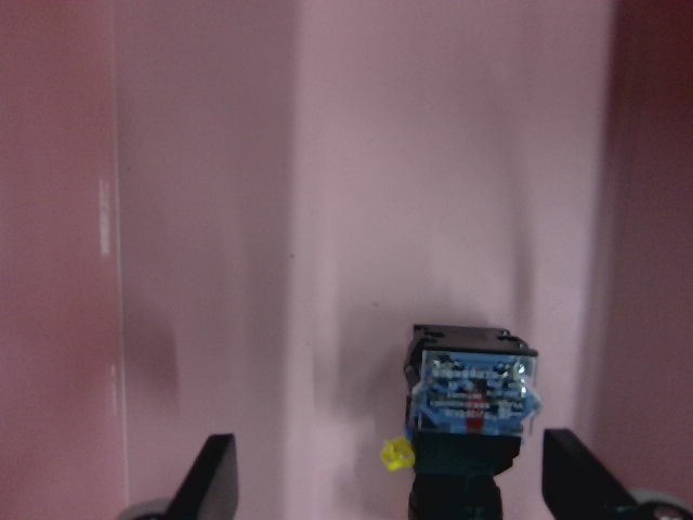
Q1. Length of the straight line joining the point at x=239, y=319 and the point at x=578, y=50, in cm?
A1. 14.1 cm

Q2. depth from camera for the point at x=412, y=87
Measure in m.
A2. 0.160 m

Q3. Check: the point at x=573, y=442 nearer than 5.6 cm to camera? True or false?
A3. False

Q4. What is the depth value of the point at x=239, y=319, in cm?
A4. 17.2 cm

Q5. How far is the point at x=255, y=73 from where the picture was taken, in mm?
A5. 161 mm

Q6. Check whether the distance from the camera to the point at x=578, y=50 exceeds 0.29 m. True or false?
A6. False

